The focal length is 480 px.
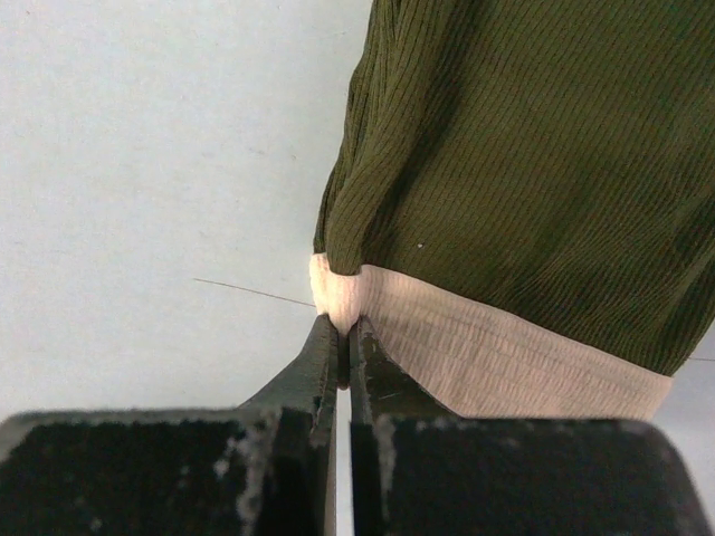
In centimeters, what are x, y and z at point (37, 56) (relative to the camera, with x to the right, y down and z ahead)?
(-7.8, -5.2, 11.5)

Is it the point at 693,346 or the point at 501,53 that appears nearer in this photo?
the point at 501,53

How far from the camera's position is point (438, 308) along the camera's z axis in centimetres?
14.1

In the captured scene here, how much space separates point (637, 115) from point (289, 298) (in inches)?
4.26

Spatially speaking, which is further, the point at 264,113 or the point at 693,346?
the point at 693,346

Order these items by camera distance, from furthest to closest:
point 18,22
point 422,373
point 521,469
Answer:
point 422,373, point 18,22, point 521,469

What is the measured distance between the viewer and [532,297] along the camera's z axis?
0.464ft

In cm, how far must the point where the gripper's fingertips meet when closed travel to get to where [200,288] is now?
4.5

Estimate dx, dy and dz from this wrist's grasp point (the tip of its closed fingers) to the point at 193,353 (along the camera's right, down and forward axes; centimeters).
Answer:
(-4.8, 0.9, 0.1)

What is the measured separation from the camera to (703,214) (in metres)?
0.135

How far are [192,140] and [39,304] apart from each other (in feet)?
0.223

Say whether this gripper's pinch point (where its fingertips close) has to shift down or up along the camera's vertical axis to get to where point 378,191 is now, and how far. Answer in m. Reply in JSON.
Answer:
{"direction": "up", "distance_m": 0.038}

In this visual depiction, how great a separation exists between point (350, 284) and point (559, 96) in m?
0.073

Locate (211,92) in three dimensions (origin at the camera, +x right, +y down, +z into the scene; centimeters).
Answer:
(-3.8, -4.5, 12.3)

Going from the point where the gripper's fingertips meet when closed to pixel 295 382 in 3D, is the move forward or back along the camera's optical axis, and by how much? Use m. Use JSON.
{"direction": "back", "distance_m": 0.058}

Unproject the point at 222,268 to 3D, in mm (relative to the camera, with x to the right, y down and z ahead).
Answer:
(-40, 0, 141)

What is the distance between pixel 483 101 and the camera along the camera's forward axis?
0.125 metres

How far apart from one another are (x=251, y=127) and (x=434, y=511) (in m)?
0.115

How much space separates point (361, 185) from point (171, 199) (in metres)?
0.053

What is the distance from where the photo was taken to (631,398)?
0.155 m

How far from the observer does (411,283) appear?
0.139m

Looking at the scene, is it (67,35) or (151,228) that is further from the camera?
(151,228)

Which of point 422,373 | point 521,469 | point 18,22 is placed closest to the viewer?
point 521,469

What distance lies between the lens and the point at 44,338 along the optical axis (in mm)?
142

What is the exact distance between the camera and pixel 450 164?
12.8 cm

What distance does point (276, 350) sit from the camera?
0.154 meters

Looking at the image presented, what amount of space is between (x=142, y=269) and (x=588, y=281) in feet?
0.425
